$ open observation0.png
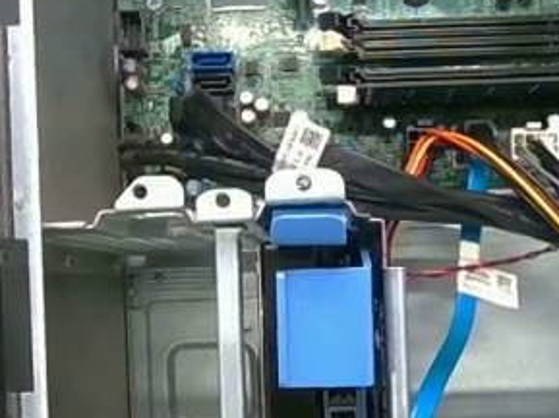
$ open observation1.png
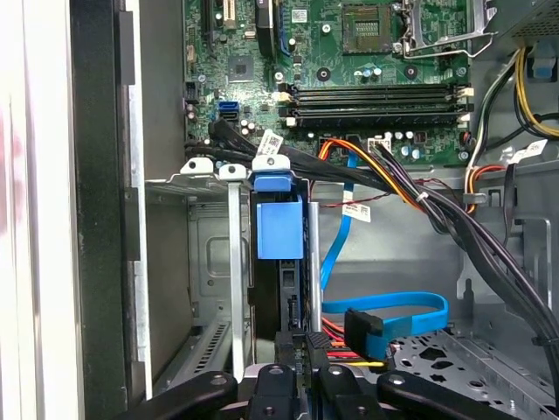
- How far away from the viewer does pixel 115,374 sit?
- 14.5 cm
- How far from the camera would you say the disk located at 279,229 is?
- 16.0 cm
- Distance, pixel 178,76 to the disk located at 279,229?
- 18.8 cm
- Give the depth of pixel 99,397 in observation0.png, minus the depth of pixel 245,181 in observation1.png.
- 10.7 cm
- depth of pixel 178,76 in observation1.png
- 28.1 cm
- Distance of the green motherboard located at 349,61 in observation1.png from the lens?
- 29.8 cm
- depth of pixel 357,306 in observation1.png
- 20.0 cm
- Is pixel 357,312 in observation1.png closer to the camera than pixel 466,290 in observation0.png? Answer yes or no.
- yes
